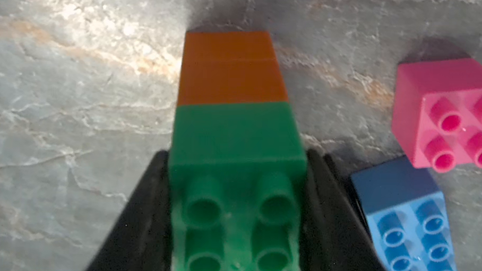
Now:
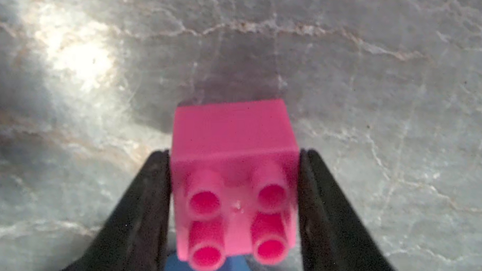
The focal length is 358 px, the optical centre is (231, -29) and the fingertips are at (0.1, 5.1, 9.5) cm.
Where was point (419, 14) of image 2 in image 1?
out of view
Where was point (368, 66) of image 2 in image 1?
out of view
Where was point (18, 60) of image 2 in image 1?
[311, 11]
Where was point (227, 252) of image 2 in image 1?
[455, 159]
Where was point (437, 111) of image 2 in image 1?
out of view
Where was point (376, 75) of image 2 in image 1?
out of view
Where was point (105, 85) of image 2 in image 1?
[362, 33]
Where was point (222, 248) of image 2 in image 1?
[454, 156]
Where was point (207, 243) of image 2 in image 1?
[446, 152]
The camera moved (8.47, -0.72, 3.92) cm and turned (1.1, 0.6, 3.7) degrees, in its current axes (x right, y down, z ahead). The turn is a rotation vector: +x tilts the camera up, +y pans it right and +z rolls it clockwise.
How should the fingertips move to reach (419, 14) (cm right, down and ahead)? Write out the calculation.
Same point in image 1: out of view, so can't triangulate
Depth ≈ 10.1 cm
Right of the camera = (x − centre x) × depth ÷ focal length = (419 − 231) × 10.1 ÷ 358 = 5.3 cm
Down from the camera = (y − centre y) × depth ÷ focal length = (14 − (-29)) × 10.1 ÷ 358 = 1.2 cm
From the fingertips = (right, down, depth) − fingertips = (5.3, 1.2, 10.1) − (0.1, 5.1, 9.5) = (5.2, -3.9, 0.6) cm
Is that point where the fingertips would close? no
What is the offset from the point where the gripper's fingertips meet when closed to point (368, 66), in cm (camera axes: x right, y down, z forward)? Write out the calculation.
Same point in image 1: out of view, so can't triangulate
Depth ≈ 10.5 cm
Right of the camera ≈ 4.0 cm
Down from the camera ≈ 2.6 cm
From the fingertips = (right, down, depth) − fingertips = (4.0, 2.6, 10.5) − (0.1, 5.1, 9.5) = (3.9, -2.5, 1.0) cm
Is that point where the fingertips would close? no
